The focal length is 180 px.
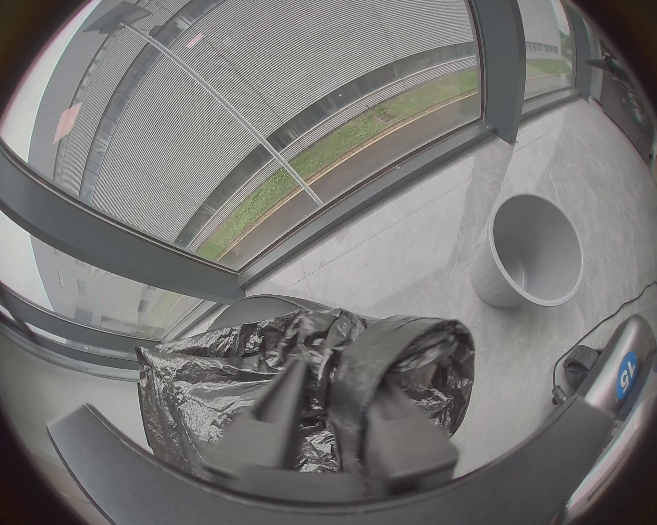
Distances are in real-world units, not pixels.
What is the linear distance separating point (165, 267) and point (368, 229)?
0.79 m

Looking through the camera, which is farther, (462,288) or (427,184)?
(427,184)

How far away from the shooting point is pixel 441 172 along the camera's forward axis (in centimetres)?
57.1

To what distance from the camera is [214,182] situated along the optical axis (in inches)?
18.49

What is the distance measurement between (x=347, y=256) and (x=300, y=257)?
21.3cm

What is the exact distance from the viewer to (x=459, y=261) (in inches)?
18.22

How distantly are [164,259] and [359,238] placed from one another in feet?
2.49

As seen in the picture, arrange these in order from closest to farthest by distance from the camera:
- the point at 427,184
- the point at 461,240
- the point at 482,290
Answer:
the point at 482,290 → the point at 461,240 → the point at 427,184

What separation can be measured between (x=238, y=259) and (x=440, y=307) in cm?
84.1

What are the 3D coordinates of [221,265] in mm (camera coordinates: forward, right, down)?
(779, -513, 9)

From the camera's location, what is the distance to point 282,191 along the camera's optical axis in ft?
1.95

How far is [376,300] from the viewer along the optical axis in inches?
21.61

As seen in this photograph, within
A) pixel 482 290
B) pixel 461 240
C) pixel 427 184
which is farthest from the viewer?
pixel 427 184

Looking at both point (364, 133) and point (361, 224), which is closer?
point (364, 133)

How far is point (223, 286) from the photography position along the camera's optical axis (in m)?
0.75

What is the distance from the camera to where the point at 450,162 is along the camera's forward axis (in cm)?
56.2

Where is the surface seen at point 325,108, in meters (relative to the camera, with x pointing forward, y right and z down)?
(0.401, -0.008, -0.439)

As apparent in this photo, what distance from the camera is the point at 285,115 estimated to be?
388 millimetres

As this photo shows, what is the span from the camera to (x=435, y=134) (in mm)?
546

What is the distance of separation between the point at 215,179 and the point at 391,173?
24.51 inches

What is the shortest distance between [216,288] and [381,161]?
34.31 inches

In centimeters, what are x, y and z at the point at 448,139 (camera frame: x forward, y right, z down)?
(54.2, 49.0, -50.5)
